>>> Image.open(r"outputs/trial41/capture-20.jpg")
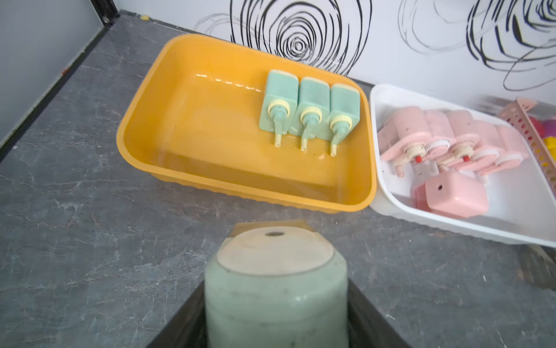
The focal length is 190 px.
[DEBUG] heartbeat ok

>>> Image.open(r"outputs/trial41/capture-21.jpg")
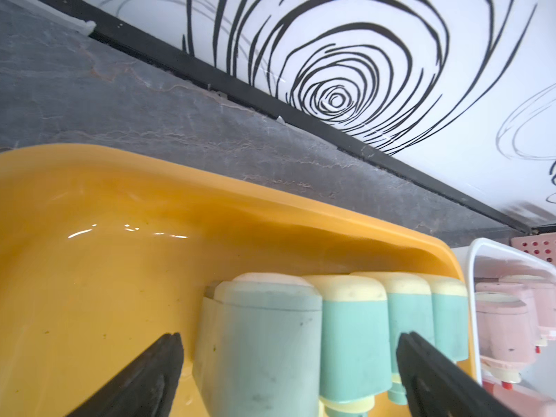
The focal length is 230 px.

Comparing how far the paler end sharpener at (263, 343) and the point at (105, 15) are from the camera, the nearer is the paler end sharpener at (263, 343).
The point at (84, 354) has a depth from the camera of 137 millimetres.
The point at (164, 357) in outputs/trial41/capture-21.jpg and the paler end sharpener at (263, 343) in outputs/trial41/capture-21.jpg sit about 39 millimetres from each other.
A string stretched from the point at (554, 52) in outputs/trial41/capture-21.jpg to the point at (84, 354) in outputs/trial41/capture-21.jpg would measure 421 millimetres.
